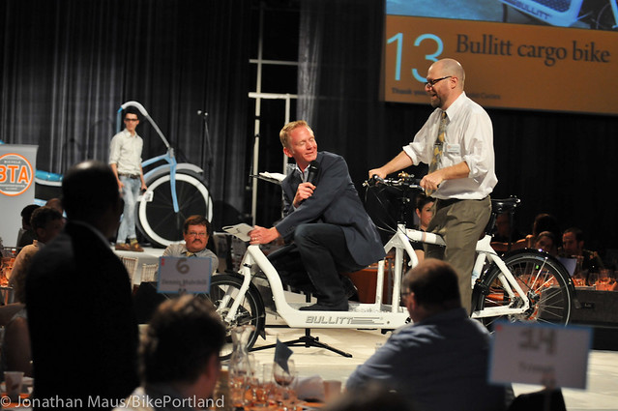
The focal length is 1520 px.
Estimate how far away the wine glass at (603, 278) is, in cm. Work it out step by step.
Opposite edges: (604, 268), (604, 290)
True span ≈ 16.5 cm
Span in pixels = 290 − 268 = 22 px
Depth = focal length × true span / span in pixels = 1520 × 16.5 / 22 = 1140.0 cm
